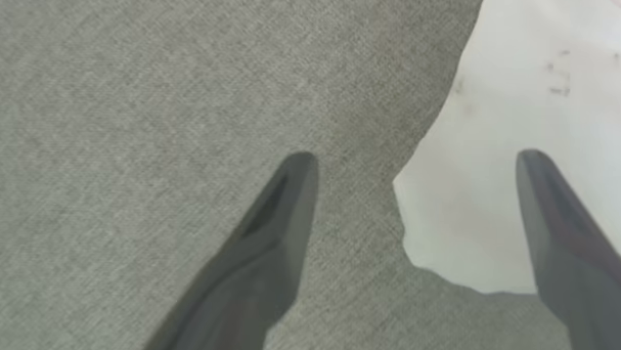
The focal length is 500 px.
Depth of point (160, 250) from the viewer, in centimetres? 18.5 centimetres.
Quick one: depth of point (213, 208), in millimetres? 179 millimetres.
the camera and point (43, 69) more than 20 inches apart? Nope.
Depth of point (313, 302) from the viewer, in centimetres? 17.2 centimetres.
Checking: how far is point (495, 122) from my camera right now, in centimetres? 14.4 centimetres.
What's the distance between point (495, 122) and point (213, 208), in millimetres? 97 millimetres.
